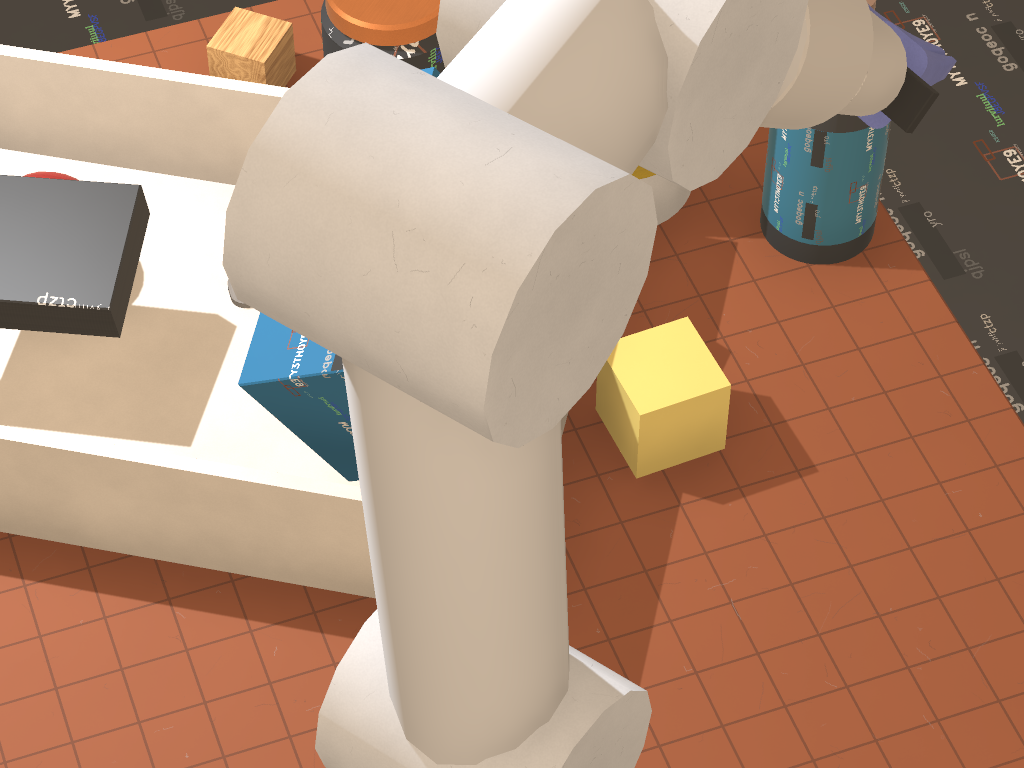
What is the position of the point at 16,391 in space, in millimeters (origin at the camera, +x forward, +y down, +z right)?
(1343, 4, -254)

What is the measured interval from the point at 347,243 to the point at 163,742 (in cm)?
50.9

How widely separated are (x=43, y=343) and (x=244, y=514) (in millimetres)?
194

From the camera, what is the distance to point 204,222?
142.2 centimetres

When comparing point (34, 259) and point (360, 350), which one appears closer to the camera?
point (360, 350)

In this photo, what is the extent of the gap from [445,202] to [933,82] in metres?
0.409

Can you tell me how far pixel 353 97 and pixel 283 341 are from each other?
0.442 m

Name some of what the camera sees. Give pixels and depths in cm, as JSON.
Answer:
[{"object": "cube", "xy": [663, 398], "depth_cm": 128.0}]

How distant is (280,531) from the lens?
1.238 meters

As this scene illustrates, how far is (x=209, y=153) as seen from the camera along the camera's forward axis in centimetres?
142.6

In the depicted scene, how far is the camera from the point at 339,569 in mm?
1251

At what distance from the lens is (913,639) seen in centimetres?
124.7

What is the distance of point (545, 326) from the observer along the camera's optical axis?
2.501 feet

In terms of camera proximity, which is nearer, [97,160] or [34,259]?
[34,259]

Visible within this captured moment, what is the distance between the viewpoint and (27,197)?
4.304 feet

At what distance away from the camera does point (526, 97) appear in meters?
0.804

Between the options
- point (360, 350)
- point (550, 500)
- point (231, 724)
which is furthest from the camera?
point (231, 724)

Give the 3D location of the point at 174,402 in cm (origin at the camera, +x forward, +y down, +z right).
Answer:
(133.9, 0.9, -17.2)
